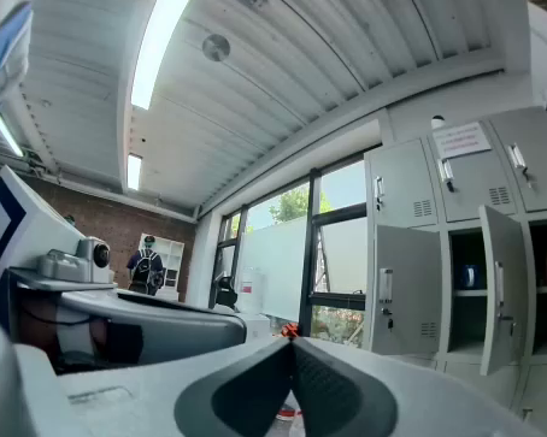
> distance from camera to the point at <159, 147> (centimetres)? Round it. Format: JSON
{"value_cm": 273}
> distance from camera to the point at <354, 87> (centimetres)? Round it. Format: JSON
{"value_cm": 153}
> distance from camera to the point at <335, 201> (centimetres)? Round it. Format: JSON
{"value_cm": 200}
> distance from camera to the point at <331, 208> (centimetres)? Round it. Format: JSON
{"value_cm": 201}
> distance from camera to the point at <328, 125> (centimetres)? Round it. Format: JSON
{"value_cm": 179}
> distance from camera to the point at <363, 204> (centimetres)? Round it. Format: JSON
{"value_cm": 161}
